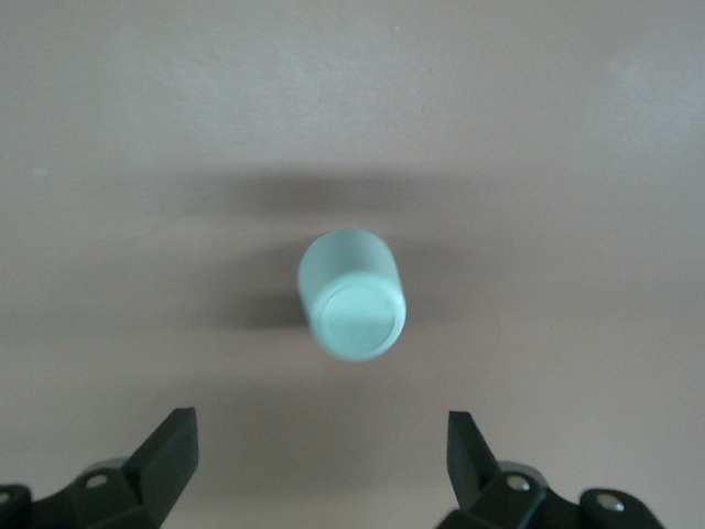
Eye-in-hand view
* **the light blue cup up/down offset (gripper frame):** 4 cm up
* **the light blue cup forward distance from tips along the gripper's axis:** 8 cm
